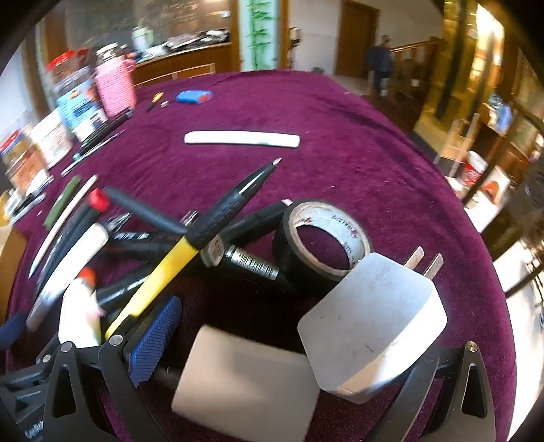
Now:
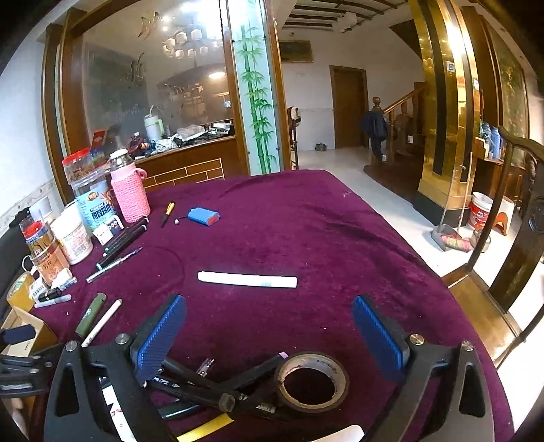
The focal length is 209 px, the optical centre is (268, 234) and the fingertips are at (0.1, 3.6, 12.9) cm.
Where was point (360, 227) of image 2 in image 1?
[365, 116]
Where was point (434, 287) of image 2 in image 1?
[443, 183]
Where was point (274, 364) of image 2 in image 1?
[279, 211]
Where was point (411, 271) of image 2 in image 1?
[420, 161]
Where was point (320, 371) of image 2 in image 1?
[332, 235]
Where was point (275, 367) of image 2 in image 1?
[282, 213]
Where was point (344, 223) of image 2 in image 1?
[348, 111]
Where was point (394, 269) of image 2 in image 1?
[402, 154]
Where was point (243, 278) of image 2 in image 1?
[237, 135]
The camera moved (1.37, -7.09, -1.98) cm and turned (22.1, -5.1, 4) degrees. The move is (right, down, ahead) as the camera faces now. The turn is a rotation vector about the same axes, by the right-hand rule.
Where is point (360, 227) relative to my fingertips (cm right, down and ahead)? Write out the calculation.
Match in image 1: (365, 116)
Lens distortion: too large to triangulate
Estimated depth ≈ 30.7 cm
Right of the camera ≈ 14.5 cm
Down from the camera ≈ -1.0 cm
From the fingertips = (right, down, depth) − fingertips = (14.5, -1.0, 30.7) − (0.1, 3.6, 12.9) = (14.4, -4.6, 17.8) cm
Between the fingers? no
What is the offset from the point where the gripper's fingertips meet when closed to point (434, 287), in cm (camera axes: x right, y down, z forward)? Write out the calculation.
Match in image 1: (443, 183)
Lens distortion: too large to triangulate
Estimated depth ≈ 18.4 cm
Right of the camera ≈ 19.6 cm
Down from the camera ≈ 6.3 cm
From the fingertips = (right, down, depth) − fingertips = (19.6, 6.3, 18.4) − (0.1, 3.6, 12.9) = (19.5, 2.7, 5.5) cm
Between the fingers? no
